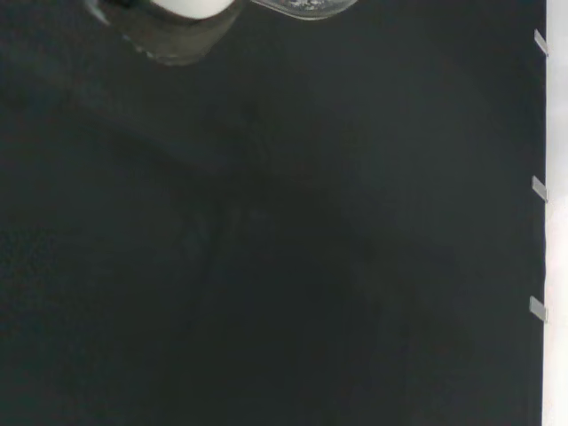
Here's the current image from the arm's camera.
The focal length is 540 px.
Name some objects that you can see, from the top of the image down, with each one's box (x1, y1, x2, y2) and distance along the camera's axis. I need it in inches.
- gray tape piece: [534, 29, 548, 57], 33.1 in
- gray tape piece: [532, 176, 548, 202], 29.2 in
- gray tape piece: [529, 296, 548, 323], 26.5 in

